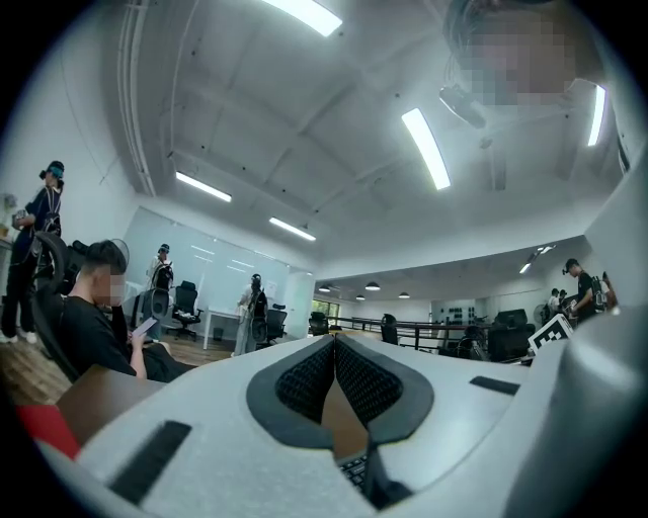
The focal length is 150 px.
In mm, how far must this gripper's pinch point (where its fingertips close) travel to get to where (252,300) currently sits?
2742

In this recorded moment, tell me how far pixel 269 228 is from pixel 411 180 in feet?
12.734

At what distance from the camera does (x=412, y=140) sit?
1.917 m

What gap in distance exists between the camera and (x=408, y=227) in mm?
3170

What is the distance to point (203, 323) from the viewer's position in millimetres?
2754

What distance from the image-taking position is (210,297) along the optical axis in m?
3.008

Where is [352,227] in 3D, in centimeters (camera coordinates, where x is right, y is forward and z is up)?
(70.5, 453.6, 97.7)

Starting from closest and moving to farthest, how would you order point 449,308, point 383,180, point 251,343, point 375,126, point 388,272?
point 375,126
point 251,343
point 383,180
point 388,272
point 449,308

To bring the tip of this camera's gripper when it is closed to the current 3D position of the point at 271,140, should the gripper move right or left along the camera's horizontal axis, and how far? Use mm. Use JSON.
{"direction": "left", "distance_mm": 1052}

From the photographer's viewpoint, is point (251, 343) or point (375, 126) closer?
point (375, 126)

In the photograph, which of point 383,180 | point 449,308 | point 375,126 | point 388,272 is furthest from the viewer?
point 449,308

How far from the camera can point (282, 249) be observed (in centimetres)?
451.2

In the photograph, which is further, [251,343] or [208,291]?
[208,291]

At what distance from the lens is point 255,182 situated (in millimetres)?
3114

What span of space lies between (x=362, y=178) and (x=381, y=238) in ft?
4.879

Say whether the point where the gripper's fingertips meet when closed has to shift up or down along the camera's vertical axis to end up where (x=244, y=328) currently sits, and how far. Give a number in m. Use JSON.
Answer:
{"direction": "down", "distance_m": 1.129}

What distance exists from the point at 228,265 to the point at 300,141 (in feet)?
10.567

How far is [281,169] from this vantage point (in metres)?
2.919

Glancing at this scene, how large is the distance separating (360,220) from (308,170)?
203.6cm

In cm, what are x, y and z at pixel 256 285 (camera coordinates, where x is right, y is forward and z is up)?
(-131.0, 258.8, -47.6)

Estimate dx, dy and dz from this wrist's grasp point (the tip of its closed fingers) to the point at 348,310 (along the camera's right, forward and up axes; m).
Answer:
(0.875, 6.677, -2.270)

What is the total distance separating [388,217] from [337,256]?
185.7 centimetres

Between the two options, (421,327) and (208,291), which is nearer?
(421,327)

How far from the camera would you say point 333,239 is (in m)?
5.033

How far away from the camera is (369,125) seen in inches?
74.22

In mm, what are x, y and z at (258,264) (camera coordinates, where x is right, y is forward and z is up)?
(-1925, 3951, -140)

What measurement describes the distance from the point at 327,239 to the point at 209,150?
4.114m
